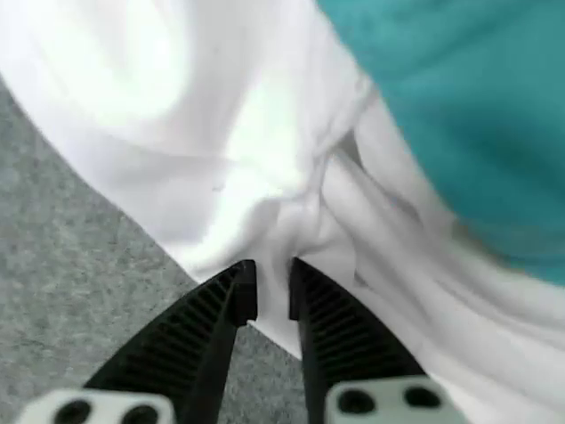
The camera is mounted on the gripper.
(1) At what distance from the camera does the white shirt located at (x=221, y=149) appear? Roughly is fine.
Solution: ~0.12 meters.
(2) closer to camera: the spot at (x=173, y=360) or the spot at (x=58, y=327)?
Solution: The spot at (x=173, y=360).
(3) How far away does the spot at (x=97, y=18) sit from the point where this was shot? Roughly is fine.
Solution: ~0.11 meters.
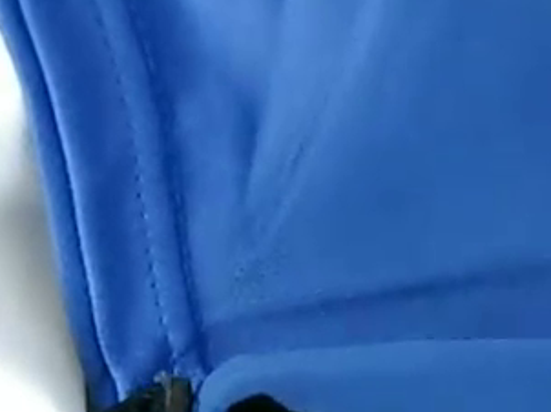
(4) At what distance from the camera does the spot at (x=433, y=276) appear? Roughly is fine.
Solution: ~0.14 meters.
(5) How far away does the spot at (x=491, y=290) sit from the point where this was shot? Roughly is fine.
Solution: ~0.14 meters.
